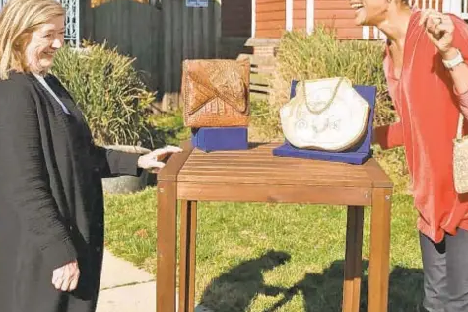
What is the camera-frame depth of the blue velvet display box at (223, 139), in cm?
296.1
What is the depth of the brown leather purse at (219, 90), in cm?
294.7
